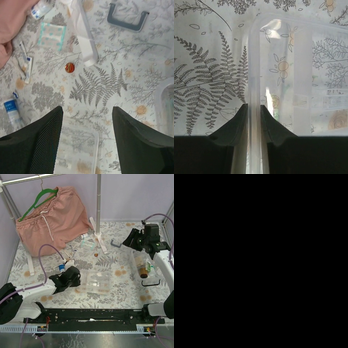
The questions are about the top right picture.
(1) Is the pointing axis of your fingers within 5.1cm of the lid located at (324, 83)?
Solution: No
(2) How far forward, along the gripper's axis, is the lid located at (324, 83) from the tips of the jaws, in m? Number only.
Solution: 0.055
